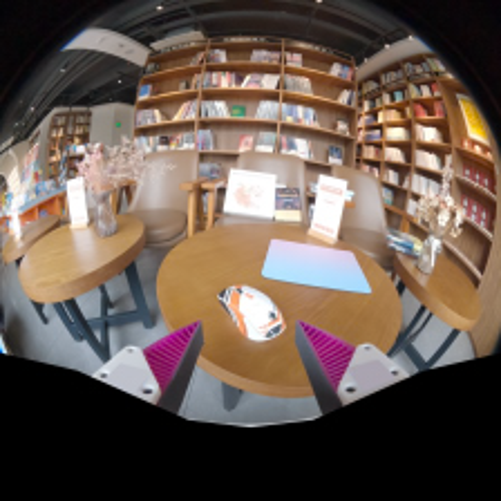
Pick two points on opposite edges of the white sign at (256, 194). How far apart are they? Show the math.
True span: about 27.5 cm
Edge pixels: (228, 191), (274, 196)
Span in the image = sqrt((274 - 228)^2 + (196 - 191)^2) = 46 px
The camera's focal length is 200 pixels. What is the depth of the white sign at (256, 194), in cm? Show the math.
Depth = focal length * true span / span in the image = 200 * 27.5 / 46 = 119.6 cm
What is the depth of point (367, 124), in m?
2.60
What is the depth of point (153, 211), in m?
1.11
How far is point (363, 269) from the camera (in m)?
0.47
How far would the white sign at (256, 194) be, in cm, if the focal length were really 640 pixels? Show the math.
Depth = focal length * true span / span in the image = 640 * 27.5 / 46 = 382.6 cm
